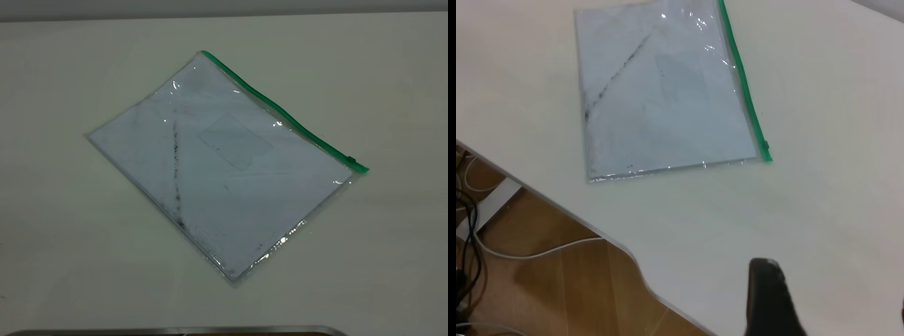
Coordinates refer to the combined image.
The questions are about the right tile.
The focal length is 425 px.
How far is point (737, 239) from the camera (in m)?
0.494
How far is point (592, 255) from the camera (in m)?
1.339
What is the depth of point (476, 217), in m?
1.374
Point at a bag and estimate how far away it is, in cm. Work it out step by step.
Location: (659, 91)
Opposite edges: (581, 96), (744, 76)
Apparent size = sqrt((744 - 581)^2 + (96 - 76)^2) = 164 px
Real size: about 23.6 cm
Distance = focal length * real size / apparent size = 425 * 23.6 / 164 = 61.2 cm
